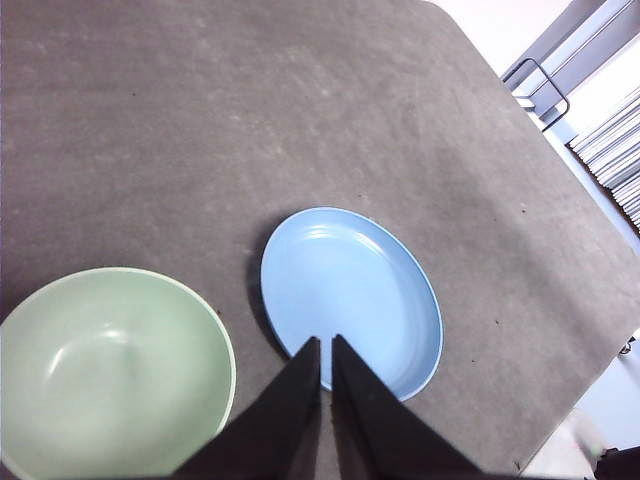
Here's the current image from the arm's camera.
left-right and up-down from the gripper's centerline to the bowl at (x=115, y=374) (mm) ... left: 147 and down: 125
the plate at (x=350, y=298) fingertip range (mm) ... 328
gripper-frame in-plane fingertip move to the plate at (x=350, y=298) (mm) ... right: 22 and down: 140
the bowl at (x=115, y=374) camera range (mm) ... 313
